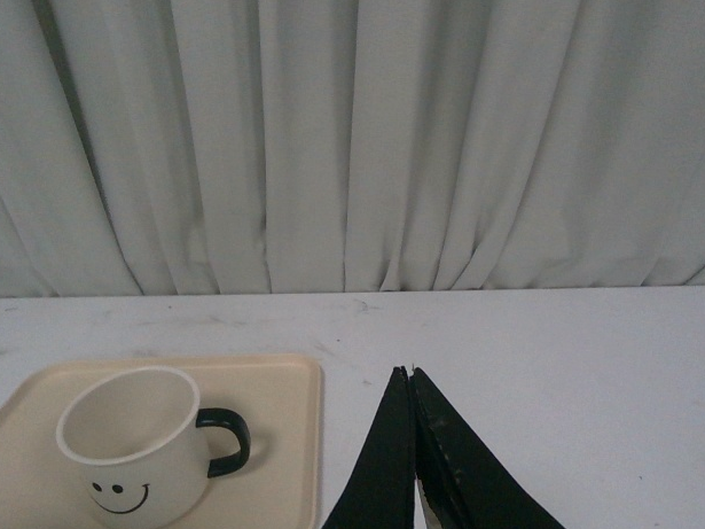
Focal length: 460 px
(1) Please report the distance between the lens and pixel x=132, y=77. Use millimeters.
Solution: Somewhere near 446 mm.
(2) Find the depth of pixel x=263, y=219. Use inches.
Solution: Around 22.1 in.
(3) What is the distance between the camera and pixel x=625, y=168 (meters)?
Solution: It's 0.524 m away.
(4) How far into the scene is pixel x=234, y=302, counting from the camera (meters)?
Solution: It's about 0.614 m away.
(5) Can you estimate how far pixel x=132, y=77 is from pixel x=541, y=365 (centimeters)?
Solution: Somewhere around 52.1 cm.
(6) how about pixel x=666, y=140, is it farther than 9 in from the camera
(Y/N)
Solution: Y
